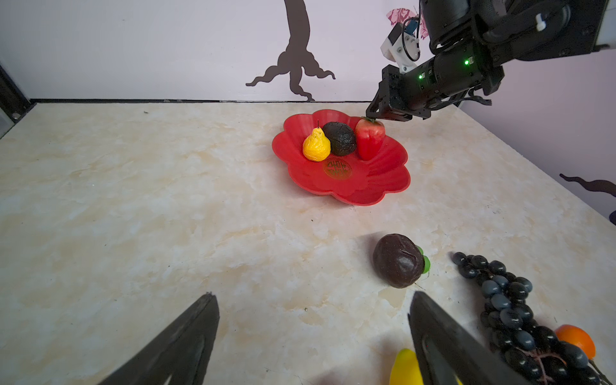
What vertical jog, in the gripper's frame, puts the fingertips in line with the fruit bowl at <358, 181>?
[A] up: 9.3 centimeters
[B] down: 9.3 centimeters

B

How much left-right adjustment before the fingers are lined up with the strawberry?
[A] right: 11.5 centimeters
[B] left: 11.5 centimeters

A

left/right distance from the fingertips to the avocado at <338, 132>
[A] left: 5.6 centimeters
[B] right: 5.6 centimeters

B

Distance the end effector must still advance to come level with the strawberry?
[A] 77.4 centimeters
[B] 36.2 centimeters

B

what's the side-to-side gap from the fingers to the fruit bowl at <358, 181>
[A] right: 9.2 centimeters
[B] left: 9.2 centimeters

A

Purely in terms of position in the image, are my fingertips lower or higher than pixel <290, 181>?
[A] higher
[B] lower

B

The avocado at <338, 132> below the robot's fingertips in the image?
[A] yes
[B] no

B

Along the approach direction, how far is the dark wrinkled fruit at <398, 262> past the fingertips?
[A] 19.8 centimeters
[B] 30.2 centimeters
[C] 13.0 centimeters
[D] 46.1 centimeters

C

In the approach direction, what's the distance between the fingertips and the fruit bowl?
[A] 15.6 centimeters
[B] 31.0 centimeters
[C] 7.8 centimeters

B

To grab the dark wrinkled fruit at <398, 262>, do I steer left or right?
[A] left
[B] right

B

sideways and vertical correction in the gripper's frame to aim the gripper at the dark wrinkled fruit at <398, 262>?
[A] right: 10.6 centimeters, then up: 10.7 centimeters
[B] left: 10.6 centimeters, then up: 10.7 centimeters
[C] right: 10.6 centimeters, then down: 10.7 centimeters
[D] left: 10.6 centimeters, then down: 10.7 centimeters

C

